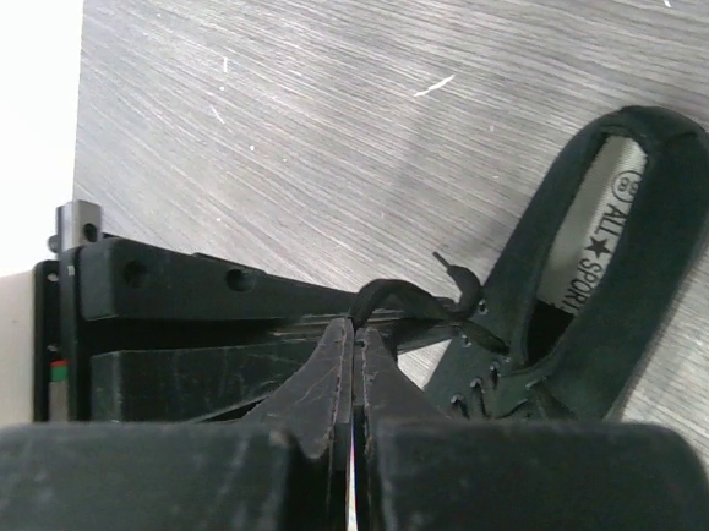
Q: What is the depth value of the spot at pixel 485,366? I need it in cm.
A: Maybe 23.6 centimetres.
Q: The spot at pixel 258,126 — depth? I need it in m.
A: It's 0.383 metres away.
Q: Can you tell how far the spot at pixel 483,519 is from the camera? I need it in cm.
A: Somewhere near 3.0 centimetres.
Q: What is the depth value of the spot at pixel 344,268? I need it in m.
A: Estimated at 0.351 metres.
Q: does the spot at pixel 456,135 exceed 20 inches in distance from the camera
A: no
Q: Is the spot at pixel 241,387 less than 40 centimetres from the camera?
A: yes
